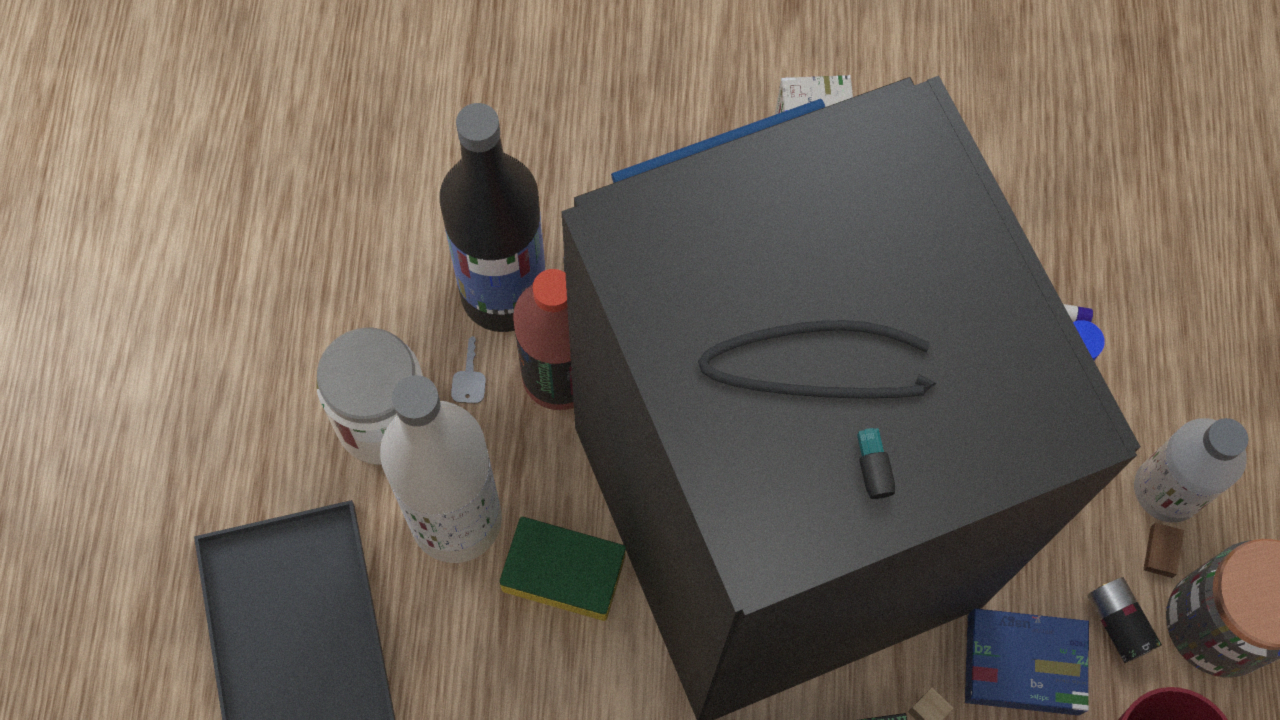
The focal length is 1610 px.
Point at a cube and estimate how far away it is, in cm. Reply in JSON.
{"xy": [930, 707], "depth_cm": 126.4}
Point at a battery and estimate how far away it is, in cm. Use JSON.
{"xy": [1124, 619], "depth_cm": 128.2}
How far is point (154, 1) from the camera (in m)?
1.507
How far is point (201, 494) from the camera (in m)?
1.339
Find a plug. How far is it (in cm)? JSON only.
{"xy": [875, 465], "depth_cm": 90.8}
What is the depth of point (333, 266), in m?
1.414
